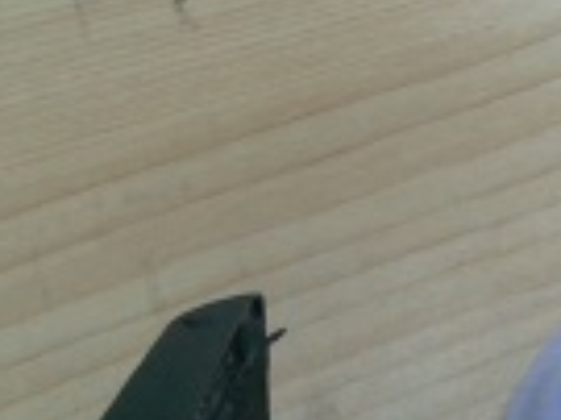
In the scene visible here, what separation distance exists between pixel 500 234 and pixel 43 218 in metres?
0.08

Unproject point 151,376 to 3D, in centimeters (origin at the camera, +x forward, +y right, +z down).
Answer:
(8.3, -1.2, 1.5)

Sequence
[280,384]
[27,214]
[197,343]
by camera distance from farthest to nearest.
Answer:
1. [27,214]
2. [280,384]
3. [197,343]

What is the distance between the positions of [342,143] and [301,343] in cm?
4.3

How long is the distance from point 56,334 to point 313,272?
1.78 inches

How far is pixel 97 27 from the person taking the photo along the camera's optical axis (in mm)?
197

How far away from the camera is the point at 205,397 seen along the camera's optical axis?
7.9 centimetres

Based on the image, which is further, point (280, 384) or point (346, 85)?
point (346, 85)

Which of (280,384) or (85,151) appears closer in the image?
(280,384)

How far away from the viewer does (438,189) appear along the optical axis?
16.6cm

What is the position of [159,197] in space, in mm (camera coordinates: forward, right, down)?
(171, -22, -2)

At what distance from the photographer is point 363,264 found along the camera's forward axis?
0.16 meters

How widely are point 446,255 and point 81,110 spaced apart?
0.256ft

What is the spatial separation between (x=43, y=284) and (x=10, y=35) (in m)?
0.06

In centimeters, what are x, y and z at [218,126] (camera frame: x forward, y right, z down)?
(17.9, -1.1, -1.6)

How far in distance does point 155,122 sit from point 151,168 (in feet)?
0.04

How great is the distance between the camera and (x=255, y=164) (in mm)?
173

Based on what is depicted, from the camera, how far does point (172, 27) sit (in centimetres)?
19.5

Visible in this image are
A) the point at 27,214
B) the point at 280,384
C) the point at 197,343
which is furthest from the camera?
the point at 27,214

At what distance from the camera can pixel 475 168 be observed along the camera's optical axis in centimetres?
16.8

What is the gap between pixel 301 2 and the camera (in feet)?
0.64

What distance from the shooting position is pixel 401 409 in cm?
14.3
